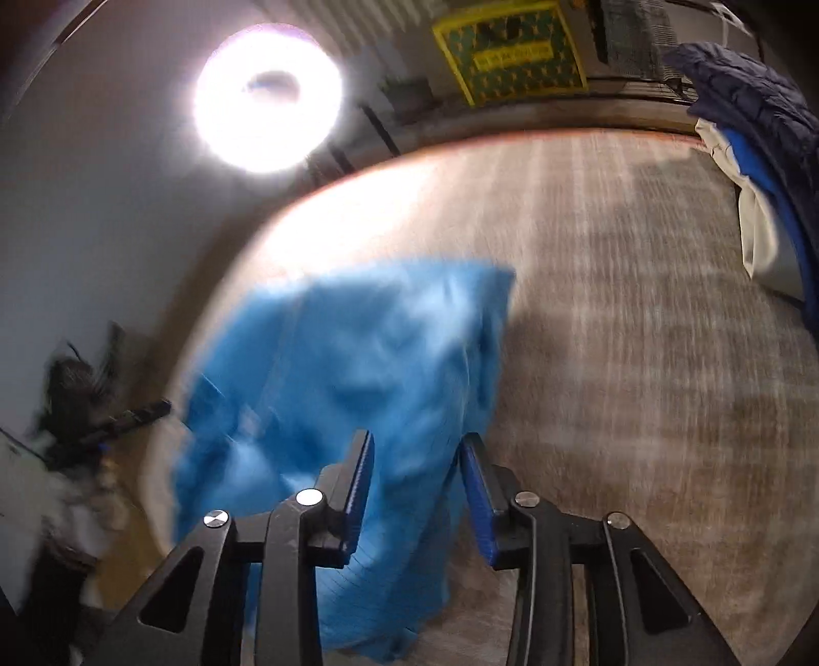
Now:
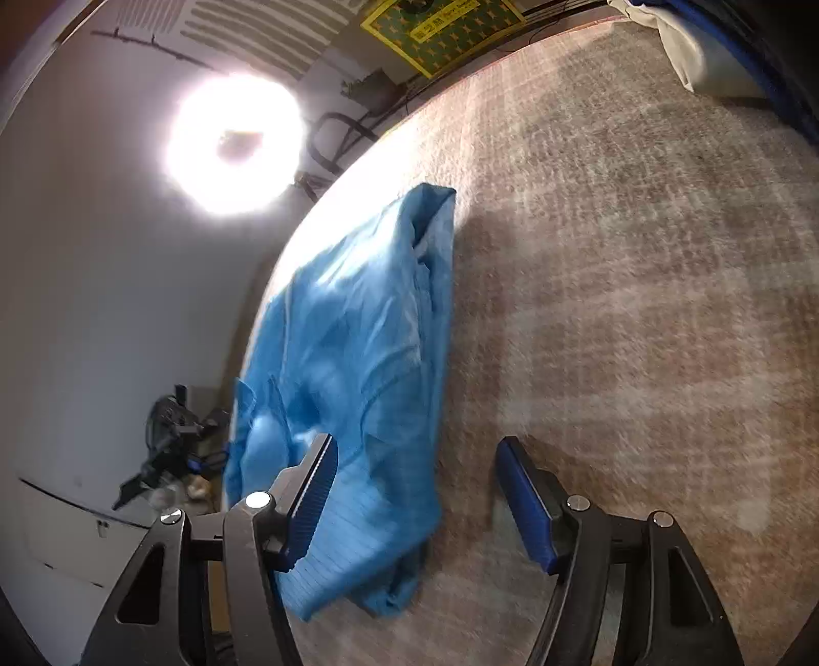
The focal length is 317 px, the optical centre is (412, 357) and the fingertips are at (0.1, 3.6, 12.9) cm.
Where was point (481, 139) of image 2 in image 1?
[545, 221]
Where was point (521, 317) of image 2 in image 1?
[559, 435]
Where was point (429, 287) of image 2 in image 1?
[480, 375]
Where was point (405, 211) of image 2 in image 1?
[478, 292]
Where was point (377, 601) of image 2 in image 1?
[376, 653]
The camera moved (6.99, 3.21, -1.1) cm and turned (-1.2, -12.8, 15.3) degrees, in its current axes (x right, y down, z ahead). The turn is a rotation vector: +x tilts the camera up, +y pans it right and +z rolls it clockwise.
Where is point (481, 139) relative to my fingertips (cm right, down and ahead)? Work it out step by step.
In image 1: (545, 221)
Lens distortion: noticeable, but triangulation still works here
Without the rotation = (545, 221) rotated by (1.2, 12.8, -15.3) degrees = (590, 152)
Parallax in x = 590 - 481 = 109 px
Pixels from centre = 590 - 412 = 178 px
Depth = (focal length · move right - pixels from centre · move ahead) / parallax = (317 · 6.99 - 178 · (-1.1)) / 109 = (2215.83 - (-195.8)) / 109 = 2411.63 / 109 = 22.1 cm
Right of the camera ≈ 6.0 cm
Down from the camera ≈ -18.7 cm
From the fingertips = (right, down, depth) - fingertips = (6.0, -18.7, 22.1) - (0.1, 3.6, 12.9) = (5.9, -22.3, 9.2) cm
Between the fingers? no
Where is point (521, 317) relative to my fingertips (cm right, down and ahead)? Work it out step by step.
In image 1: (559, 435)
Lens distortion: too large to triangulate
Depth ≈ 14.9 cm
Right of the camera ≈ 5.4 cm
Down from the camera ≈ -2.0 cm
From the fingertips = (right, down, depth) - fingertips = (5.4, -2.0, 14.9) - (0.1, 3.6, 12.9) = (5.3, -5.6, 2.0) cm
Between the fingers? no
